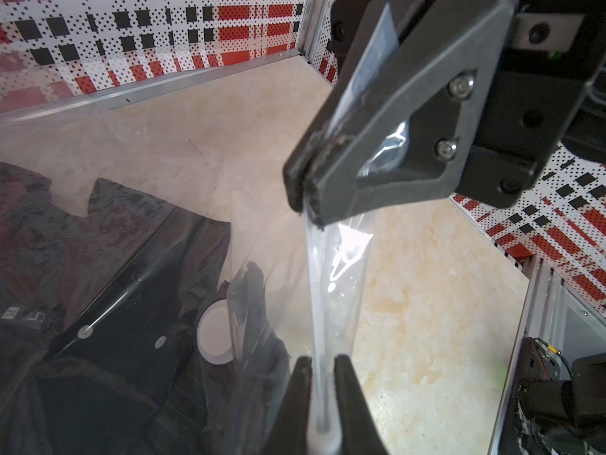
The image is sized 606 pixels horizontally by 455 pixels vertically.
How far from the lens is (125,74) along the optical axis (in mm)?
446

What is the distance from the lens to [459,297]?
1.404 ft

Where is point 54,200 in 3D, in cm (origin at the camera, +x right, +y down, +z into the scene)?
(-29.4, -3.0, 32.4)

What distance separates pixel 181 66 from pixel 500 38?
56.8cm

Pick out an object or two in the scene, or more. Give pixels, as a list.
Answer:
- white valve cap [215,335]
- vacuum bag [331,283]

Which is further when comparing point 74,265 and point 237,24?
point 237,24

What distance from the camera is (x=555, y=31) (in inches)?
2.90

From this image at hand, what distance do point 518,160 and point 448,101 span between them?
37 millimetres

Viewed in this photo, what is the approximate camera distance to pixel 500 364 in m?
0.39

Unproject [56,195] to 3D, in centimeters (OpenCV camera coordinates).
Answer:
(-29.6, -3.7, 32.8)

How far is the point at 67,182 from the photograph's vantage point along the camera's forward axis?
33.8cm

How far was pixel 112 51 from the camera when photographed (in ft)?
1.37

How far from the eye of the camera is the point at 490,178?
9.5 cm

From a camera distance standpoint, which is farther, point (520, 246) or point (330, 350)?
point (520, 246)

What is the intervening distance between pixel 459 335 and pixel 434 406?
115 mm

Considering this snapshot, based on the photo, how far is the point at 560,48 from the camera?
0.07 metres

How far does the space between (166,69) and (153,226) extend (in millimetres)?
315

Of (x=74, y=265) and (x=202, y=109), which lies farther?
(x=202, y=109)
